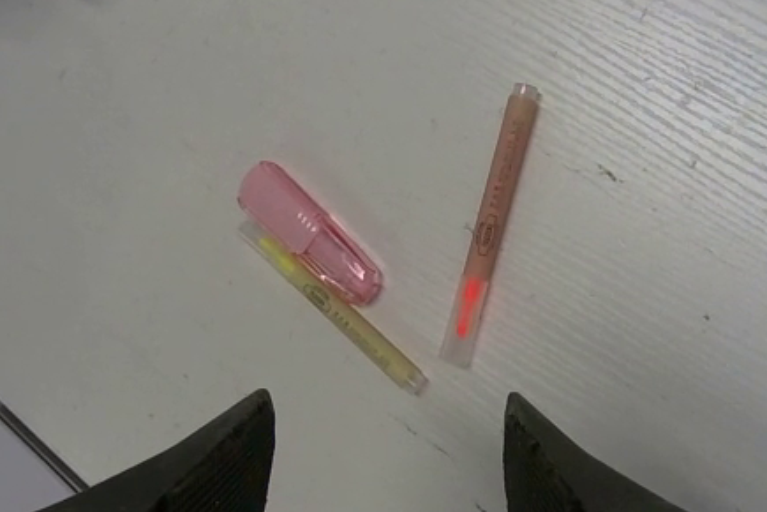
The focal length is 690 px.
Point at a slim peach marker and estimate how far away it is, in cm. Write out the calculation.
Position in the image: (457, 350)
Endpoints: (454, 363), (527, 85)
Size in the image = sqrt((527 - 454)**2 + (363 - 85)**2) = 287 px
Real size ~ 11.9 cm
Depth = focal length * real size / size in the image = 690 * 11.9 / 287 = 28.6 cm
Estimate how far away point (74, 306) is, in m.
0.401
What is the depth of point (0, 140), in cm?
41.6
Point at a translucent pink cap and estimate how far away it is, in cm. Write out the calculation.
Position in the image: (272, 196)
Endpoints: (294, 253), (328, 217)
Size in the image = sqrt((328 - 294)**2 + (253 - 217)**2) = 50 px
Real size ~ 2.3 cm
Depth = focal length * real size / size in the image = 690 * 2.3 / 50 = 31.7 cm
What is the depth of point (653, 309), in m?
0.269
